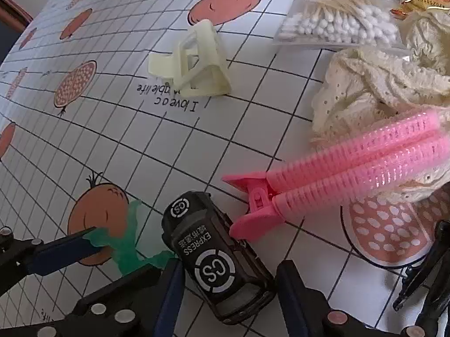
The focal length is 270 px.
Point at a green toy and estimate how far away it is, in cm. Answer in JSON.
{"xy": [124, 254], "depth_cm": 15.9}
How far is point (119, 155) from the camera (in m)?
0.19
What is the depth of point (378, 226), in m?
0.12
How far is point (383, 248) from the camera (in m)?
0.12
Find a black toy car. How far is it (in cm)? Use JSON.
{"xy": [236, 284], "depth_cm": 9.8}
